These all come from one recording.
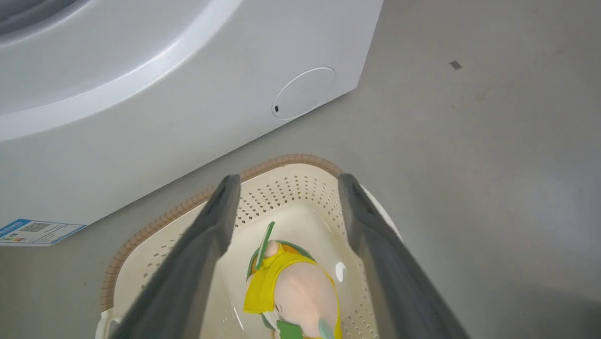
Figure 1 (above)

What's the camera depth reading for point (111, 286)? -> 253 millimeters.
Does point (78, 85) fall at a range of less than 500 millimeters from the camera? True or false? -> True.
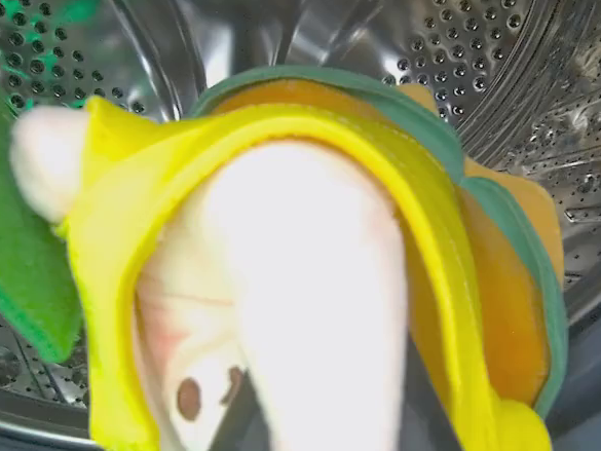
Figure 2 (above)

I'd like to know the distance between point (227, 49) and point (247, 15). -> 30 millimeters.
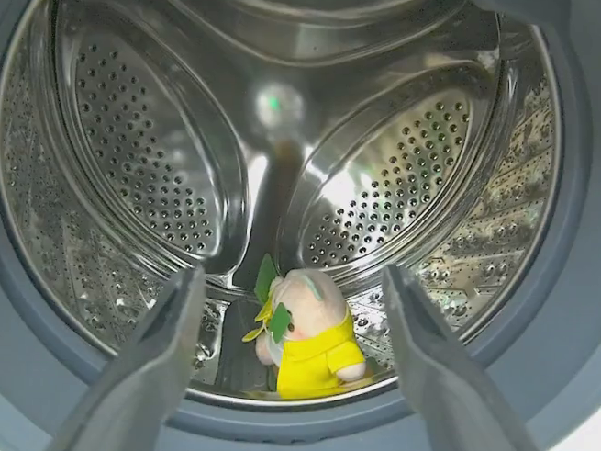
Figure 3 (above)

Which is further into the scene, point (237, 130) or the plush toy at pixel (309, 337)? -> Point (237, 130).
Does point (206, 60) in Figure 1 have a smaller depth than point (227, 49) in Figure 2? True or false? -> True.
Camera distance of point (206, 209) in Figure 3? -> 595 millimeters.
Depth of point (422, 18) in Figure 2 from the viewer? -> 429 millimeters.
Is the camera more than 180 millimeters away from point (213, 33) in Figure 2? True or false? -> True.
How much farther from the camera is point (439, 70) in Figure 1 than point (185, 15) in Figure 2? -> 83 millimeters.
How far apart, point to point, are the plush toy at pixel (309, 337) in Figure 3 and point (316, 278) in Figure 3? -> 51 millimeters.
